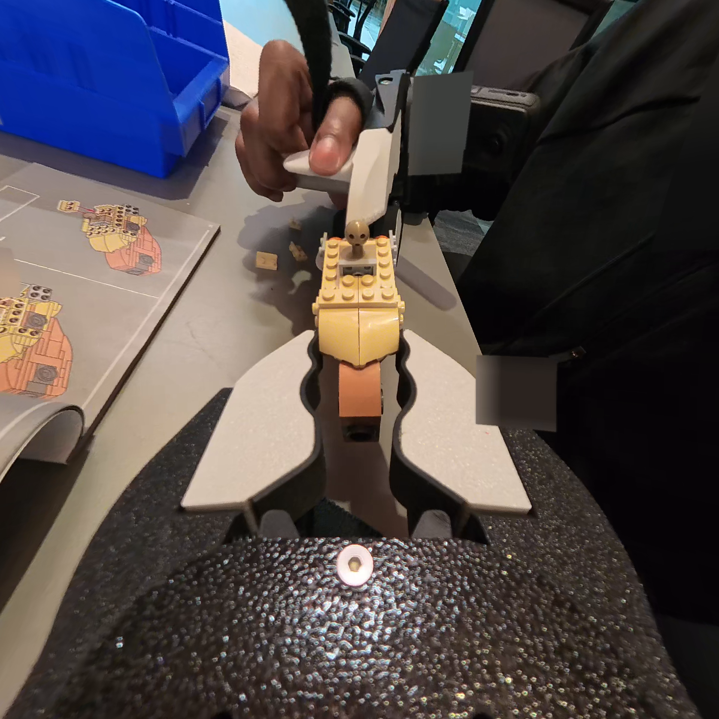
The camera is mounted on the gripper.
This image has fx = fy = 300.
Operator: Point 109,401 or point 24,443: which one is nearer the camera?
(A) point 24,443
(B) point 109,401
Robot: A
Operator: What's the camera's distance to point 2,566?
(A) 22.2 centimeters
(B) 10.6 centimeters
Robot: B
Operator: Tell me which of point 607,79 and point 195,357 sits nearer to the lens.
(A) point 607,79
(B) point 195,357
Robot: B
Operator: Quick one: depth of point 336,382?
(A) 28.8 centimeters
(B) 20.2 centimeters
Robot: B
